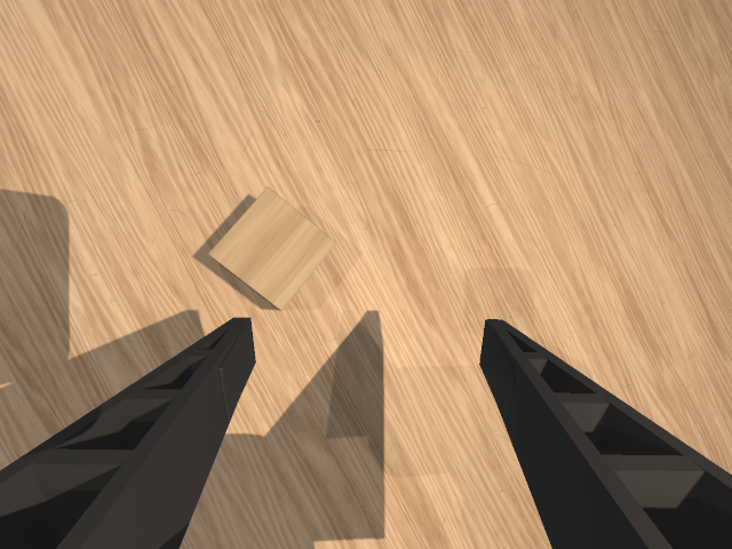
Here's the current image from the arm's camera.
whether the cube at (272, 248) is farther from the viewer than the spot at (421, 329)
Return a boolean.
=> false
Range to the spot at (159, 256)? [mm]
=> about 208 mm
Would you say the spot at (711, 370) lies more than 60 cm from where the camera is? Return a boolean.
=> false
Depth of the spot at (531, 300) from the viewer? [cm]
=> about 26 cm
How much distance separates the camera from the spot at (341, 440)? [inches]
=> about 9 in
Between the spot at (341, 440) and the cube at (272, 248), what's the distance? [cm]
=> about 12 cm
